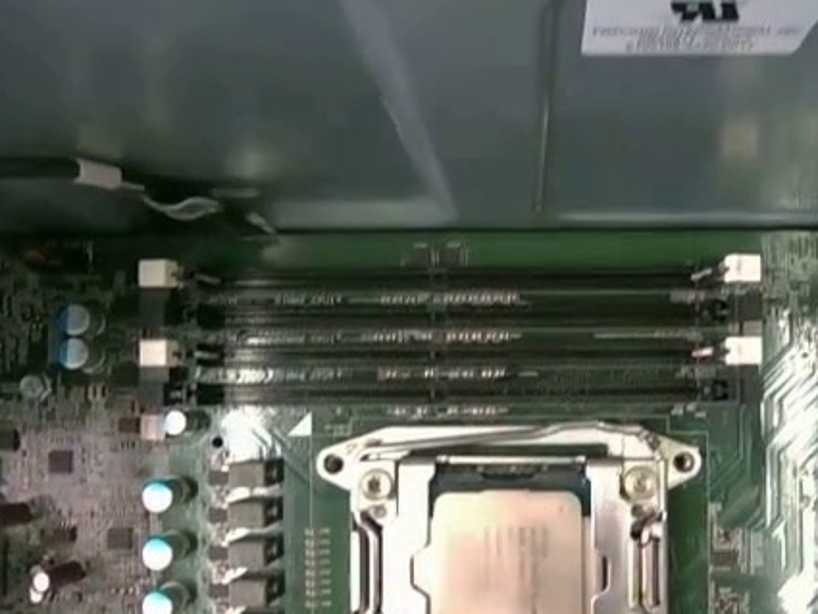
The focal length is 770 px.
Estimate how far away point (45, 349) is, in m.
0.206
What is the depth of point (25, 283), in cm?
20.7
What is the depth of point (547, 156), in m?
0.152
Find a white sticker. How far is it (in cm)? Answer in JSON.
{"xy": [686, 22], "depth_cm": 9.8}
